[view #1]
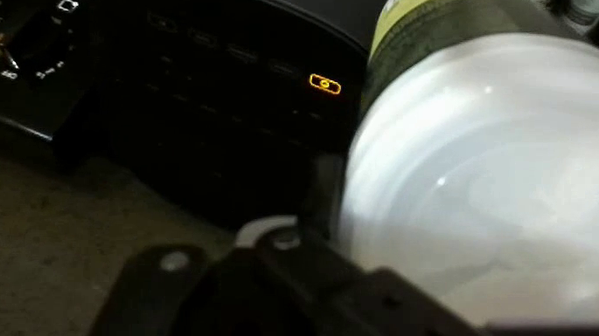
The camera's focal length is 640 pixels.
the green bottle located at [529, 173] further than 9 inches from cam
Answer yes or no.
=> no
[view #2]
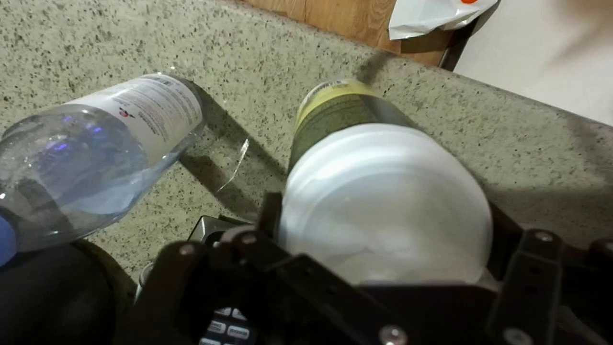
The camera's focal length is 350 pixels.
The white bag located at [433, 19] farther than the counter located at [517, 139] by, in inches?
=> 20.9 inches.
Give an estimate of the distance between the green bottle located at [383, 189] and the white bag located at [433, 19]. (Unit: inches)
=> Estimated: 37.0 inches.
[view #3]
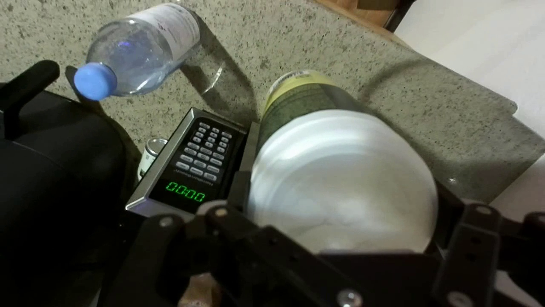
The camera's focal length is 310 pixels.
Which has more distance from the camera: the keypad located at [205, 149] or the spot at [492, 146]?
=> That would be the spot at [492, 146].
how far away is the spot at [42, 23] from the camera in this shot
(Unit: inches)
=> The camera is 19.7 inches from the spot at [42, 23].
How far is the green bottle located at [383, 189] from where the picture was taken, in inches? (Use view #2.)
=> 5.0 inches.
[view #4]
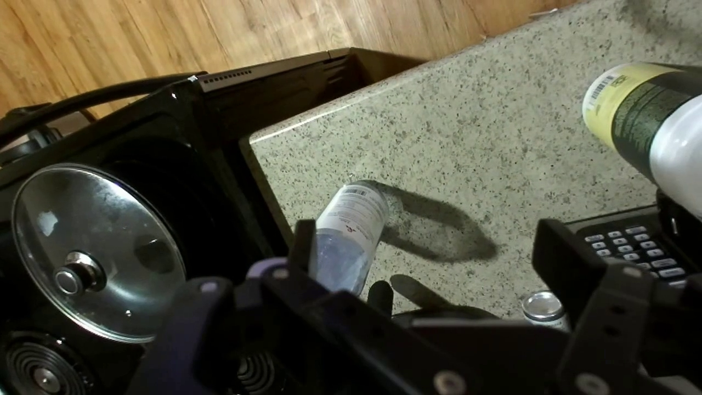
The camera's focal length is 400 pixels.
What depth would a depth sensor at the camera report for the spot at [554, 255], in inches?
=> About 5.8 inches from the camera.
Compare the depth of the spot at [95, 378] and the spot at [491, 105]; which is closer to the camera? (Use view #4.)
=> The spot at [491, 105] is closest.
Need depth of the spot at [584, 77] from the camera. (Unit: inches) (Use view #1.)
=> The camera is 4.8 inches from the spot at [584, 77].
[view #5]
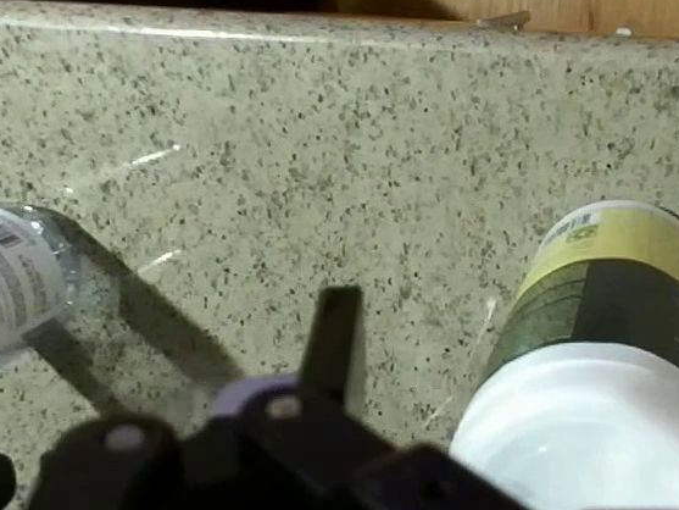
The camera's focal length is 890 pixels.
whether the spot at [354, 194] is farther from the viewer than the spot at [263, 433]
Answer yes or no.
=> yes
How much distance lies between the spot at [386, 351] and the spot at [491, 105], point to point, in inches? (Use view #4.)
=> ~17.3 inches
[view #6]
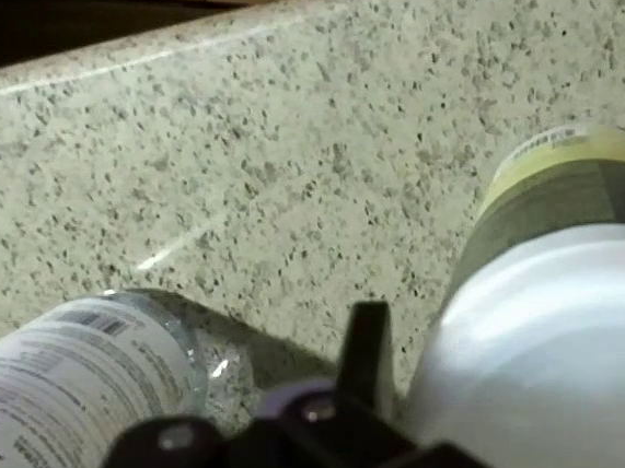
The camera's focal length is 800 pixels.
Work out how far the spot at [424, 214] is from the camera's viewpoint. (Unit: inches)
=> 13.7 inches or so.
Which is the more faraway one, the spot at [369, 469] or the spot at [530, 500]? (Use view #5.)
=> Looks like the spot at [530, 500].
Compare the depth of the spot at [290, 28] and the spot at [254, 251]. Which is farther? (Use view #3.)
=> The spot at [290, 28] lies farther out.
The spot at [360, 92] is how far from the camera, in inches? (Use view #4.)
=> The depth is 19.8 inches.
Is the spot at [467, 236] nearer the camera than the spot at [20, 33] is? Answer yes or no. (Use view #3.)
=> yes
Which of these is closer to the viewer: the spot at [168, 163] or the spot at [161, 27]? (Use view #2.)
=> It looks like the spot at [168, 163] is nearer.
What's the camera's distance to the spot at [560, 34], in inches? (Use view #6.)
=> I'd say 12.4 inches.
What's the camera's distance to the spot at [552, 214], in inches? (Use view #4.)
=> I'd say 19.6 inches.
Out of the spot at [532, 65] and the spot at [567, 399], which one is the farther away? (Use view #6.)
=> It would be the spot at [532, 65].
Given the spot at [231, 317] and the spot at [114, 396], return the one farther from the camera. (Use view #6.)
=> the spot at [231, 317]
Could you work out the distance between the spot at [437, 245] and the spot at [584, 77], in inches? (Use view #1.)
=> Best guess: 1.8 inches.
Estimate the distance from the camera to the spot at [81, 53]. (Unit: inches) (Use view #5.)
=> Somewhere near 18.9 inches.
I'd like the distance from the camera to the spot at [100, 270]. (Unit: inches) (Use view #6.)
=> About 15.5 inches from the camera.
